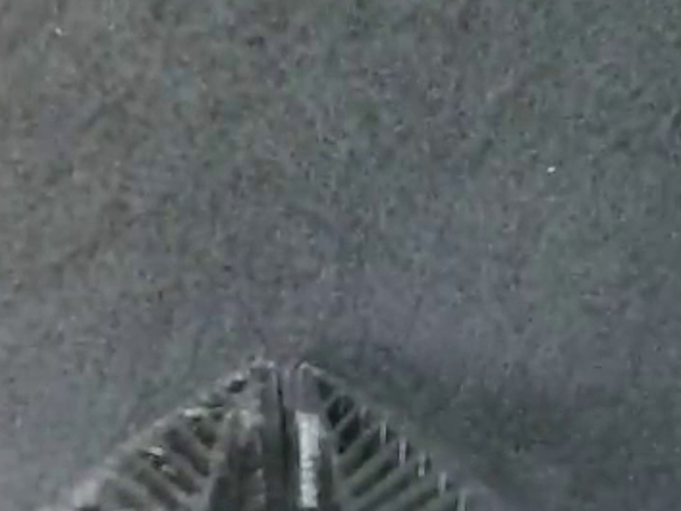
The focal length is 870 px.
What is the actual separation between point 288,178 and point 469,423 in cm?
5.3

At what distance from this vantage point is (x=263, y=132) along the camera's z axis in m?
0.153

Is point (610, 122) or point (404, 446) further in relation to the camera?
point (610, 122)

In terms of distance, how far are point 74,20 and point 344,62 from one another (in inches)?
1.83

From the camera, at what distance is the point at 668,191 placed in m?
0.156

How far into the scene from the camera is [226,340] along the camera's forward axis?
0.151 metres

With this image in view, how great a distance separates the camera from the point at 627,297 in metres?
0.153

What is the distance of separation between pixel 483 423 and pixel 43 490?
7.4 centimetres

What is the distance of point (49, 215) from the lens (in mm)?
149

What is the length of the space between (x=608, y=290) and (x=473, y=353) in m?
0.026

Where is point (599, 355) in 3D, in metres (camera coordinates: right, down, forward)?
(0.044, 0.017, 0.151)

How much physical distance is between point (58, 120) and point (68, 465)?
58 millimetres

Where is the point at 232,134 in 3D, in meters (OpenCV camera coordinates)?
(-0.019, -0.021, 0.153)

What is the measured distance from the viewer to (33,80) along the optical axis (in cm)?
14.9

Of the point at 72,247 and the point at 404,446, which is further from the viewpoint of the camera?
the point at 72,247

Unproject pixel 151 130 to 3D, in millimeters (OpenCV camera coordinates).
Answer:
(-33, -22, 151)

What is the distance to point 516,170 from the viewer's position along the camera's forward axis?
15.6 cm

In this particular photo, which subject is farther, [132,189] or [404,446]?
[132,189]

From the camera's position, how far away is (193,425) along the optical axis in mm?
112

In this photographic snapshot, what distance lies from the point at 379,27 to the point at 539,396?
0.070 m

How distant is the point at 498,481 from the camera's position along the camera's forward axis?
14.4cm
